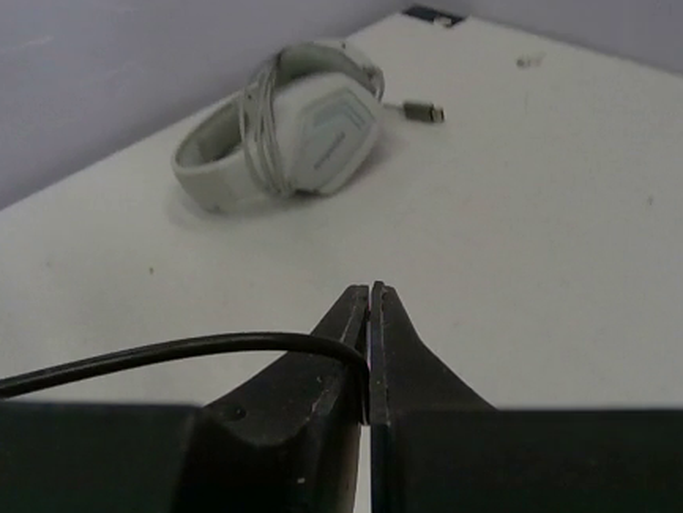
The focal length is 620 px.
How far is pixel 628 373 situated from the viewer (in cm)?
34.5

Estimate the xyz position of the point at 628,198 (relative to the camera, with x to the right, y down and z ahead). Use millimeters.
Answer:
(218, -44, 450)

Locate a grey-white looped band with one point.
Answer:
[287,130]

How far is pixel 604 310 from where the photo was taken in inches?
14.98

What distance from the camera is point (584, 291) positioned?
39.7 centimetres

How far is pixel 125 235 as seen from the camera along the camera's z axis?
597mm

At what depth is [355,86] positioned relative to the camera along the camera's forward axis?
1.709 ft

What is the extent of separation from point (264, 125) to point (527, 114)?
0.249m

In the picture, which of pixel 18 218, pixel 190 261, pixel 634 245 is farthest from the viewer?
pixel 18 218

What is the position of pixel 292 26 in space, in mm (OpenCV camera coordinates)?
(-63, -301, 804)

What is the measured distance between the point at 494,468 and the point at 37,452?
23mm

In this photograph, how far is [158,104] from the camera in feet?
2.515

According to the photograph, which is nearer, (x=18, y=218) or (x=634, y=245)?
(x=634, y=245)

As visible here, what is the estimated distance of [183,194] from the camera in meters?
0.626

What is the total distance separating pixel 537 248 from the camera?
43.7 cm

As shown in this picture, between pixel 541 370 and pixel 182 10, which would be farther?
pixel 182 10

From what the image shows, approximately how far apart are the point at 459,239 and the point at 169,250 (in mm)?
258

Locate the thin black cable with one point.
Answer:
(128, 359)

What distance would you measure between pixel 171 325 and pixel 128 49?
0.390 metres
